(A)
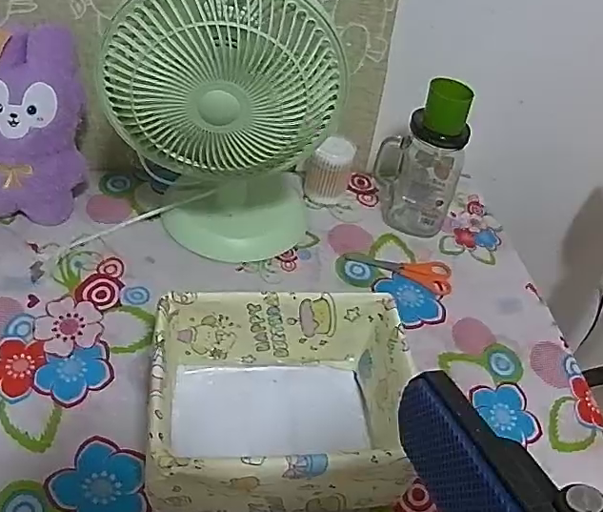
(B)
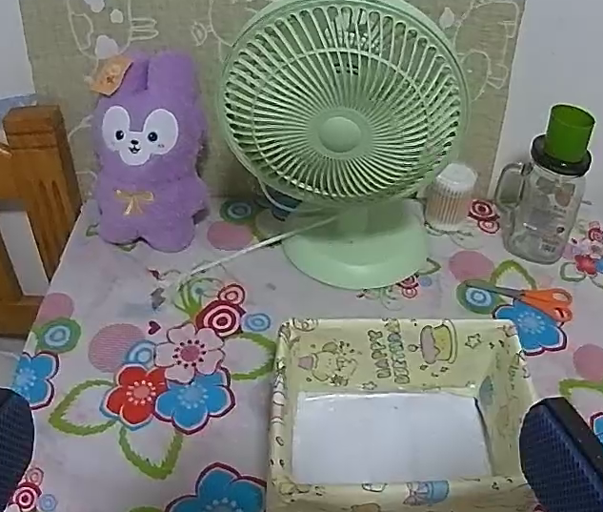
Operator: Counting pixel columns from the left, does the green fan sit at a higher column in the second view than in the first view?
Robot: yes
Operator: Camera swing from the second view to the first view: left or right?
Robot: right
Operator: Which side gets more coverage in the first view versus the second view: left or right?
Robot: right
